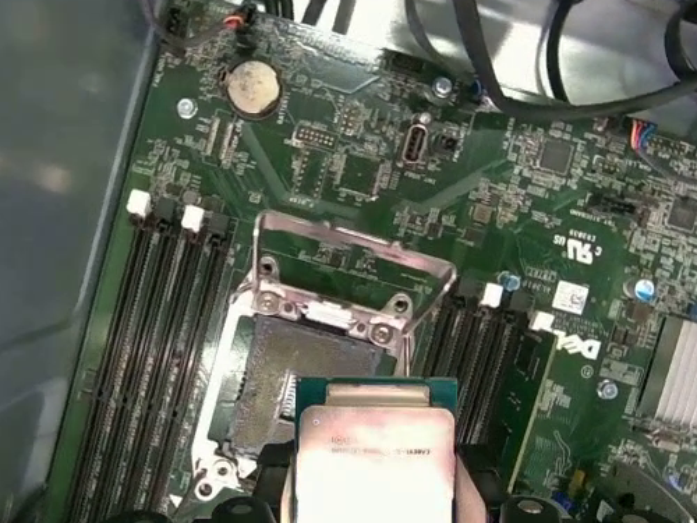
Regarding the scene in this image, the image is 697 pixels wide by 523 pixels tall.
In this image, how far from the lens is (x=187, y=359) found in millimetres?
223

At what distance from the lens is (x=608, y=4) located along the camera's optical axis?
235 millimetres

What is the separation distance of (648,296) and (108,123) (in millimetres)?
219

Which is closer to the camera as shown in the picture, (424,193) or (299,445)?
(299,445)

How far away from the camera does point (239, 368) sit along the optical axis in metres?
0.224

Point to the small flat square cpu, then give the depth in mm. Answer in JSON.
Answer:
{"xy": [377, 476], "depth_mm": 146}

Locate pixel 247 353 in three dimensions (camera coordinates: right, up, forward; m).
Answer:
(-0.041, -0.037, 0.224)

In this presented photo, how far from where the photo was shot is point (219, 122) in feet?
0.719

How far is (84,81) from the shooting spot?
0.171 meters

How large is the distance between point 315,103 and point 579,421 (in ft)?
0.562

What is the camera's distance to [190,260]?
22.0 cm

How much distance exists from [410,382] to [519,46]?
6.29 inches

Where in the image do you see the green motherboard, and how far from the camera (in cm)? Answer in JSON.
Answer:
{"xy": [360, 148], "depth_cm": 22.2}

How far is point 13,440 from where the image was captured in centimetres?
19.7

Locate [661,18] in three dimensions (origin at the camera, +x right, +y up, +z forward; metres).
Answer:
(0.136, 0.106, 0.237)

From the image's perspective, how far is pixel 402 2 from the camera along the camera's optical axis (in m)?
0.232

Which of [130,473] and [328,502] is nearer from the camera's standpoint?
[328,502]

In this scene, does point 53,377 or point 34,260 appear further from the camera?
point 53,377

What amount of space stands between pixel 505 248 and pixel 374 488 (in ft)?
0.388

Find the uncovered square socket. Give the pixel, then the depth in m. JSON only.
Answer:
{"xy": [264, 381], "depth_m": 0.223}
